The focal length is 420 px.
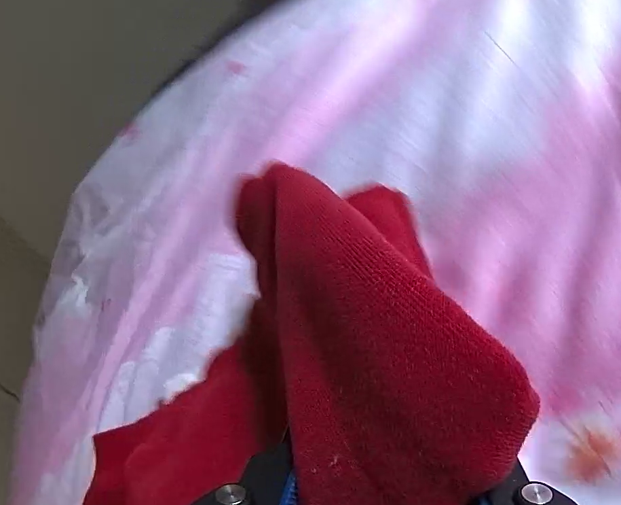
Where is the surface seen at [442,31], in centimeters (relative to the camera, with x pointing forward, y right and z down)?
(27.1, 9.0, -16.8)

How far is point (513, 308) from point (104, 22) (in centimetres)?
226.3

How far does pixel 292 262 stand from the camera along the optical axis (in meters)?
0.11

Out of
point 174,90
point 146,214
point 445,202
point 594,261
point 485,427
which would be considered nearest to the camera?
point 485,427

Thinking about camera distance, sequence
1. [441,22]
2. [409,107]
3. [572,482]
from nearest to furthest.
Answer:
[572,482] → [409,107] → [441,22]

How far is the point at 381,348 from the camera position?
0.282ft

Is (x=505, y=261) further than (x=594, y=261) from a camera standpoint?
Yes

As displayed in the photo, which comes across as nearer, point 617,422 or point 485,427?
point 485,427

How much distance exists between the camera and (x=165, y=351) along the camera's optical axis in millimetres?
324

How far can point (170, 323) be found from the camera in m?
0.34

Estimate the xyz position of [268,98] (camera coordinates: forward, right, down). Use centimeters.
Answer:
(44.3, -5.1, -17.0)

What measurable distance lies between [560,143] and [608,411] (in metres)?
0.12

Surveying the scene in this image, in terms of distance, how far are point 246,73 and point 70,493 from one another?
1.839ft

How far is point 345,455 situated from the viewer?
84 millimetres

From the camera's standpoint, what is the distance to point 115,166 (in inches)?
27.67

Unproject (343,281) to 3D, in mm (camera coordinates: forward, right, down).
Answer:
(96, 8, 7)

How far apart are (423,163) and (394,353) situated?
15.8cm

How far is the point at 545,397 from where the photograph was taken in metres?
0.12

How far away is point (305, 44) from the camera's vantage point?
1.494 feet

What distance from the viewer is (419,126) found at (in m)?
0.23

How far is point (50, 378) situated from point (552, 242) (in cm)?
76.5

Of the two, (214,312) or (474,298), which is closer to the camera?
(474,298)

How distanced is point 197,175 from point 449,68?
1.054 ft
